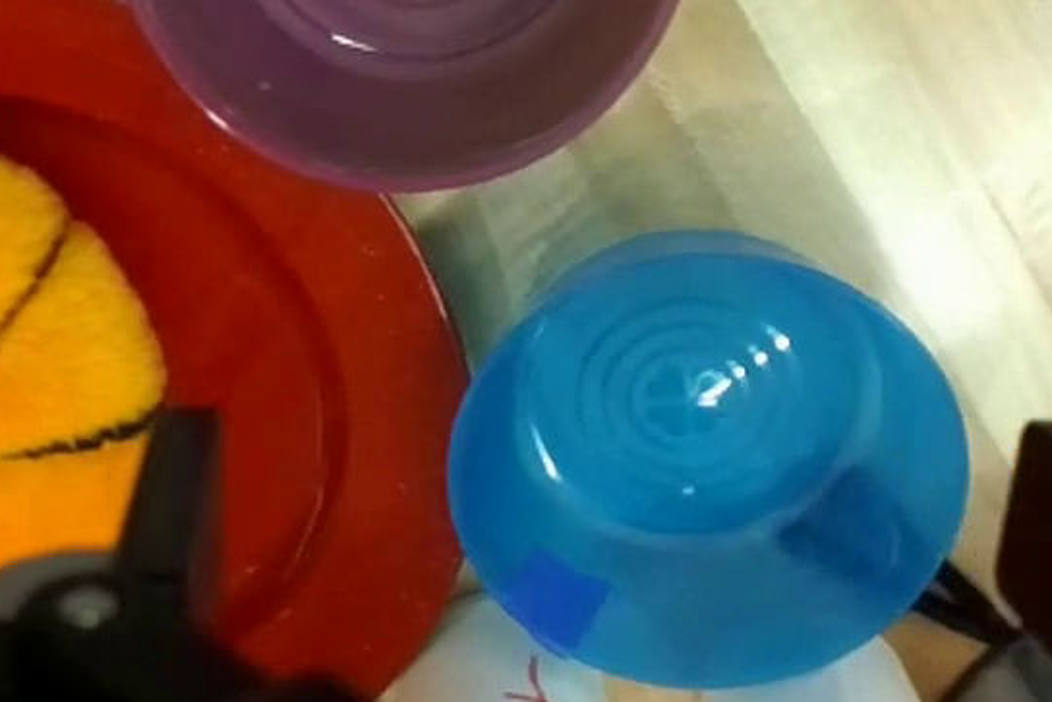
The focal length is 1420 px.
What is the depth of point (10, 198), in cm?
32.9
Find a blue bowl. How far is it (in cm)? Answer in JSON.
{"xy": [706, 480], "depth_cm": 39.0}
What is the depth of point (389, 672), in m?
0.406
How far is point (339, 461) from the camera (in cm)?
39.6
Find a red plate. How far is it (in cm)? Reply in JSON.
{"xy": [275, 267], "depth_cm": 37.5}
